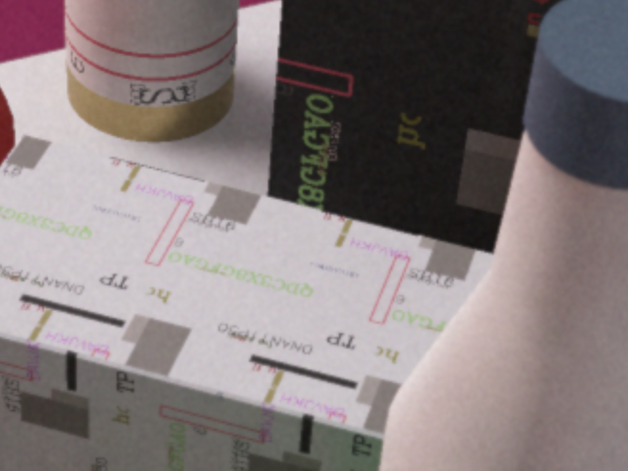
Behind the spot at (588, 180), at a greater camera distance, sits the box at (169, 385), by 145 mm.
Given the spot at (401, 125) and the spot at (198, 269), the farther one from the lens is the spot at (401, 125).
The spot at (305, 314) and the spot at (198, 269) are 30 mm apart.
A string stretched from the box at (169, 385) to the spot at (546, 291) would measure 148 mm.
Between the spot at (138, 448) and the spot at (481, 223), the nearer to the camera turns out to be the spot at (138, 448).
The direct distance between the spot at (138, 448) and the spot at (588, 180) works out to 192 mm.
Of the spot at (305, 314) and the spot at (546, 291), the lower depth value goes to the spot at (546, 291).
